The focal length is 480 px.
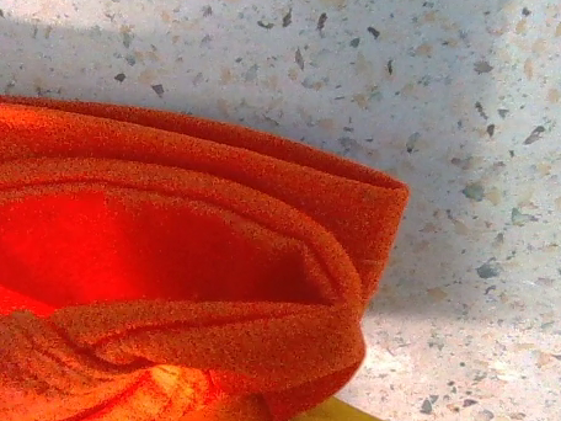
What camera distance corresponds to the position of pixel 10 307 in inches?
3.76

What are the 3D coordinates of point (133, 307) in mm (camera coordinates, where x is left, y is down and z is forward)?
(25, 17, 81)

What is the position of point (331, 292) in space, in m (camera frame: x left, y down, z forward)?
(-0.009, 0.014, 0.084)

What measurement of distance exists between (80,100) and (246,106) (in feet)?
0.119

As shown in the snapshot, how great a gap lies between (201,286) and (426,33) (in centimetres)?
6.2

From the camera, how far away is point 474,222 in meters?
0.096

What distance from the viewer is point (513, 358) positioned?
103 millimetres

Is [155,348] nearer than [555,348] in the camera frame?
Yes

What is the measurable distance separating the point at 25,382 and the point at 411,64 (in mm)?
91

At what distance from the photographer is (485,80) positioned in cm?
8.8

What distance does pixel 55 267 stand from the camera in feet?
0.315

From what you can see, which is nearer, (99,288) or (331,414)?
(331,414)

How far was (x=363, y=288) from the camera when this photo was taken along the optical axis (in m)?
0.093

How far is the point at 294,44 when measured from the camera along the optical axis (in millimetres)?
92

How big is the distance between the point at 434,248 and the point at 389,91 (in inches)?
1.29

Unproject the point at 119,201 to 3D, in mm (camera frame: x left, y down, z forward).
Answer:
(30, -2, 90)

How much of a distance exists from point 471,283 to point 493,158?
0.026 metres

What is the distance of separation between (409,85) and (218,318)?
0.054m

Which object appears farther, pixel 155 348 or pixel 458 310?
pixel 458 310

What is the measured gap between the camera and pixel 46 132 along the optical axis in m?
0.092

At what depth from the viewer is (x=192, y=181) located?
0.088 m
